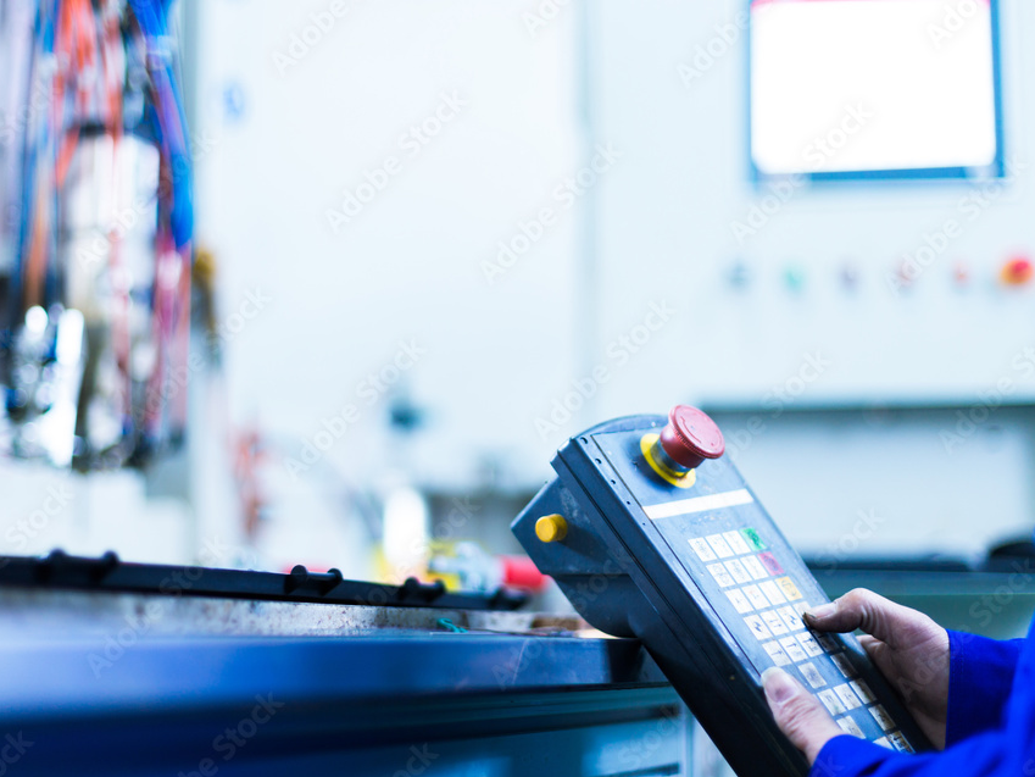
Size comparison between the keypad on control panel located at column 788, row 628 and the handheld control panel located at column 702, row 586, please. Which is bigger?
The handheld control panel

Quick check: how far is the keypad on control panel located at column 788, row 628 from the handheld control panel located at column 702, row 586?
7.1 cm

